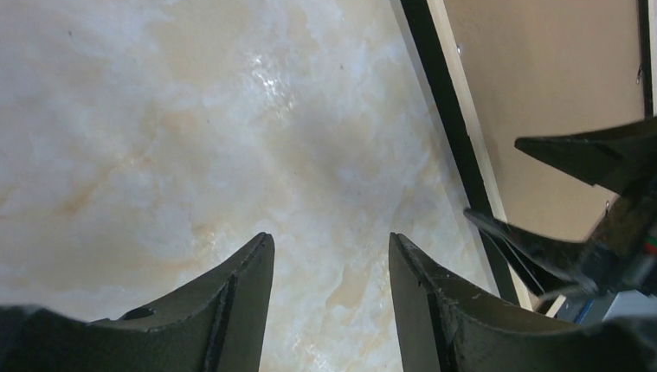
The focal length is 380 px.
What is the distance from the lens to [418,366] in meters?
0.099

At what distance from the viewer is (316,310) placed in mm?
243

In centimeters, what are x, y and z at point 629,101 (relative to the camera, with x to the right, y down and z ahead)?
(36.5, -10.2, 44.8)

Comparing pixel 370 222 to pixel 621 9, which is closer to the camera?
pixel 370 222

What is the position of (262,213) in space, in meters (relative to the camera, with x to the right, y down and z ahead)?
(-0.037, 0.015, 0.212)

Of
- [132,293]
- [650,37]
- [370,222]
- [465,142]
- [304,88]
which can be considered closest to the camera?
[132,293]

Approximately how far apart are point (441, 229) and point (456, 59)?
0.424 ft

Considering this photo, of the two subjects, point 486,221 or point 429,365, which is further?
point 486,221

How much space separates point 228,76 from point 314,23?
0.060 meters

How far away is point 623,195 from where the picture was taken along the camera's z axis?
24.8 centimetres

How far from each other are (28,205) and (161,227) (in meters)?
0.053

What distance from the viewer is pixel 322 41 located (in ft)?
0.715

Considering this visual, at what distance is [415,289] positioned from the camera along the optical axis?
101 millimetres

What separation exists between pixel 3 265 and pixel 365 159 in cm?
19.1

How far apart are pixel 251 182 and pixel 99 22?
9.9cm

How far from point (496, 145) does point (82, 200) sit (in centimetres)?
29.1

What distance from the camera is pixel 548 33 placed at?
0.331 m

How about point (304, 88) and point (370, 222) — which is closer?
point (304, 88)

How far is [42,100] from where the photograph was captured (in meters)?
0.152

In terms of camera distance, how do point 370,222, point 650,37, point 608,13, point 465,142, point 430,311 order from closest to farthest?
point 430,311
point 370,222
point 465,142
point 608,13
point 650,37

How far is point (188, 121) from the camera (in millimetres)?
184

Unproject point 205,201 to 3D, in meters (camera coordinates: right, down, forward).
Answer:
(-0.064, 0.008, 0.194)

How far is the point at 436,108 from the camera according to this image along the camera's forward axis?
27.7cm
